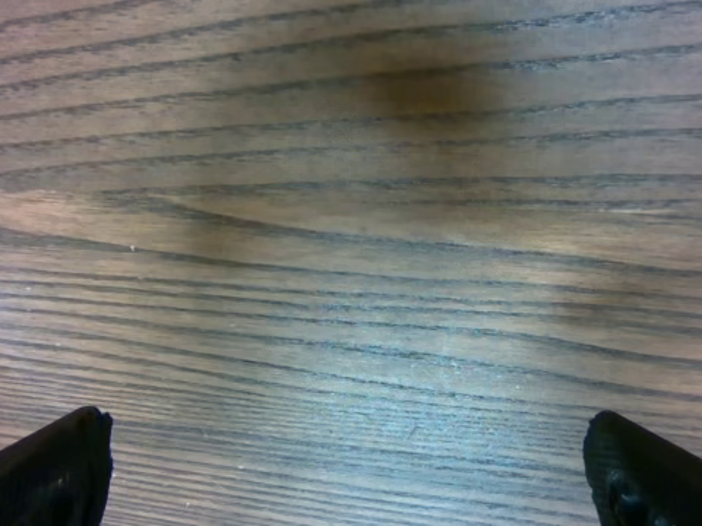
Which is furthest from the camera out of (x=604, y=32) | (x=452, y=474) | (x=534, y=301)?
(x=452, y=474)

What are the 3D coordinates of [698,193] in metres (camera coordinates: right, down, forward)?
(0.074, -0.015, 0.099)

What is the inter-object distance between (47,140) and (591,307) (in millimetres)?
140

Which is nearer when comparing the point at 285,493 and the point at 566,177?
the point at 566,177

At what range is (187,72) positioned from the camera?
10.7 centimetres

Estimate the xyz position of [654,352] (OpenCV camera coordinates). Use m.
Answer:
(0.074, 0.022, 0.113)

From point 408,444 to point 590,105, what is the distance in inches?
3.87

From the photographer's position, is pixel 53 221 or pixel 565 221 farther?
pixel 53 221

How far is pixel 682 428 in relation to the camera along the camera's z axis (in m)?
0.119

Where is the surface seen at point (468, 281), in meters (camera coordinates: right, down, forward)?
(0.028, 0.004, 0.114)

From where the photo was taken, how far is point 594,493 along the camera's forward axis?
0.091 m

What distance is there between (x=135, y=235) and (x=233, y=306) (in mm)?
31

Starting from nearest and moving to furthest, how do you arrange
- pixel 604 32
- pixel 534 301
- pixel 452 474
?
pixel 604 32, pixel 534 301, pixel 452 474

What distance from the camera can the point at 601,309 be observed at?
111 mm

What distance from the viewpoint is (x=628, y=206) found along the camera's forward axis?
102 millimetres

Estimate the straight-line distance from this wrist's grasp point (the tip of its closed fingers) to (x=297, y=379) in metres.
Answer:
0.041

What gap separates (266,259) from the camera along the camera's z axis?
0.397ft

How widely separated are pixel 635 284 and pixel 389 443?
0.253ft

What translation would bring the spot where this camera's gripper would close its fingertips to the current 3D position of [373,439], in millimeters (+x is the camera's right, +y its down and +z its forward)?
(5, 16, 41)

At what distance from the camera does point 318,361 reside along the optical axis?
0.425 feet

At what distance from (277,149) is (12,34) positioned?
6.8 cm

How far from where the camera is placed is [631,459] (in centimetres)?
7.9

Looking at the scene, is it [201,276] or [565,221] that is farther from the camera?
[201,276]

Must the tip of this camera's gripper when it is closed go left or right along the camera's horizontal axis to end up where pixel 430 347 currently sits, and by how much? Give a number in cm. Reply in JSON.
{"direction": "right", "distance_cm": 1.9}

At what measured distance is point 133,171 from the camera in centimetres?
11.9

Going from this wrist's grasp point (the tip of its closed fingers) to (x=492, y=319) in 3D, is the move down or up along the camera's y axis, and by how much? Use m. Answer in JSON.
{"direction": "up", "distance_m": 0.020}
